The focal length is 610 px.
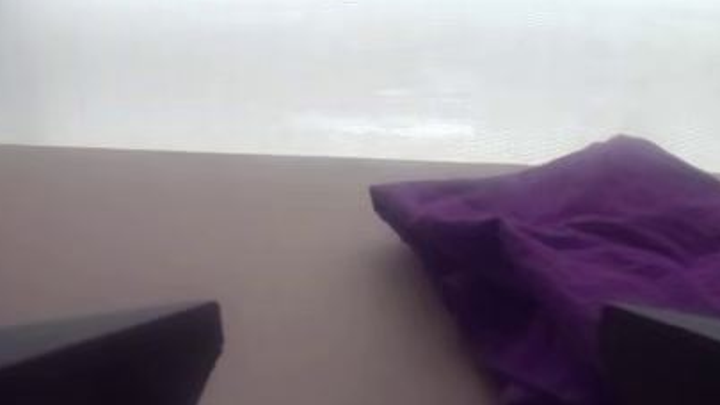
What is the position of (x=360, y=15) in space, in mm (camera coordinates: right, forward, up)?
(-2, 656, 207)

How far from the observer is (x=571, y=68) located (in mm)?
622

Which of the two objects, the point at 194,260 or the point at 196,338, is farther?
the point at 194,260

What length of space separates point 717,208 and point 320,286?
9.99 inches

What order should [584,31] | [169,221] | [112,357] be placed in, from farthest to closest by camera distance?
[584,31]
[169,221]
[112,357]

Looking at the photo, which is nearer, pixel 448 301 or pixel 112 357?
pixel 112 357

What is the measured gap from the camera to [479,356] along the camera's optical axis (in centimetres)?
29.7

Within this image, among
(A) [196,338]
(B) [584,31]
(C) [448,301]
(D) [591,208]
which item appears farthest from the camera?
(B) [584,31]

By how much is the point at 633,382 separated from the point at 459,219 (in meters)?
0.248

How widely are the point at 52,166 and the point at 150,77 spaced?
20.1cm

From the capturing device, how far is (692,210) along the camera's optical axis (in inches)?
13.22

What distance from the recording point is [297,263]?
409 mm

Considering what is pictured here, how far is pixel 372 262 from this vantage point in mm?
406

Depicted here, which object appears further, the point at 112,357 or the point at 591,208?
the point at 591,208

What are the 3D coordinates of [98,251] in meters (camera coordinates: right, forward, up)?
(-0.198, 0.433, -0.039)

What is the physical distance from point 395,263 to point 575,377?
19.0 cm

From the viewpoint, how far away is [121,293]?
14.88 inches

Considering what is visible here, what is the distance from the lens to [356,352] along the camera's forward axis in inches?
12.56

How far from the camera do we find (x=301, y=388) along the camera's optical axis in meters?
0.295

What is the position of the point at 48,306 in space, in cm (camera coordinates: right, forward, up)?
(-20.6, 36.3, -7.0)

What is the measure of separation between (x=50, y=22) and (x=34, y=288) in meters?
0.528

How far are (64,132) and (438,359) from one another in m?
0.721

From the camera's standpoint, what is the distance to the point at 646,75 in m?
0.604
